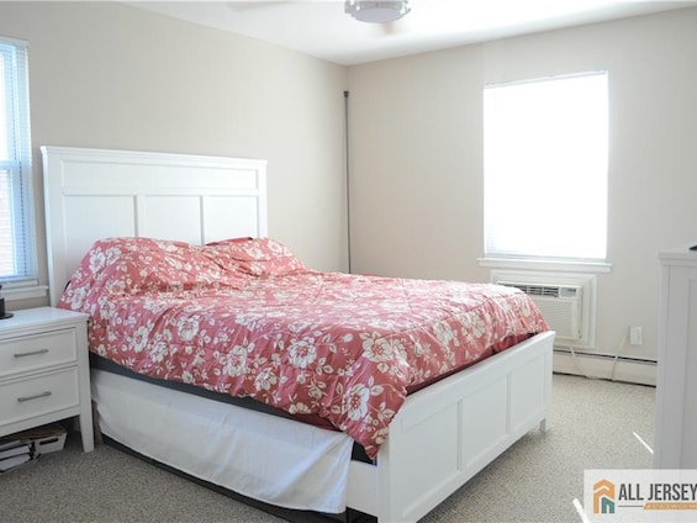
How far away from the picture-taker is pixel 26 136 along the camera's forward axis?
3308mm

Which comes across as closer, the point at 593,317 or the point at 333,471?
the point at 333,471

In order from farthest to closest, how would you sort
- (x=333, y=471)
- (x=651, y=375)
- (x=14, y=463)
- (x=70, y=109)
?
(x=651, y=375) → (x=70, y=109) → (x=14, y=463) → (x=333, y=471)

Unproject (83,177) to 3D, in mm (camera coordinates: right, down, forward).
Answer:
(-1466, -467, 3480)

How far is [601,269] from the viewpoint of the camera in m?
4.27

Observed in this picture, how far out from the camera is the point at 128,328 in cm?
293

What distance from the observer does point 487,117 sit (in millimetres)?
4691

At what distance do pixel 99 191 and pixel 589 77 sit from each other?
10.6 feet

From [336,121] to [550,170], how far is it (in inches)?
73.6

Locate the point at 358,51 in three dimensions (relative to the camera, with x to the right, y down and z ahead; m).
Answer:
(0.08, -1.63, 4.89)

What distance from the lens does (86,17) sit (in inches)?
140

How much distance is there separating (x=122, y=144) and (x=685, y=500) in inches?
131

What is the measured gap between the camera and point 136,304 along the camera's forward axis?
2.98 meters

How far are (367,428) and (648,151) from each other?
9.94 feet

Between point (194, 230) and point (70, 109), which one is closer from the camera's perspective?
point (70, 109)

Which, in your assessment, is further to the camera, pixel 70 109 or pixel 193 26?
pixel 193 26

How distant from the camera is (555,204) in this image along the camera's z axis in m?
4.44

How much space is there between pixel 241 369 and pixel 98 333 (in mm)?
1000

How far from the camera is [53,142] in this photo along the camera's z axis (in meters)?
3.41

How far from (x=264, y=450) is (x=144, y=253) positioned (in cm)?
141

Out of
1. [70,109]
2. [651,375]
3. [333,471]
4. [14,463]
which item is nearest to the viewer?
[333,471]

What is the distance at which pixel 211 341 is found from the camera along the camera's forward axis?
8.54ft

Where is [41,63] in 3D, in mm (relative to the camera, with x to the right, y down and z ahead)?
(-1634, -1053, 3349)
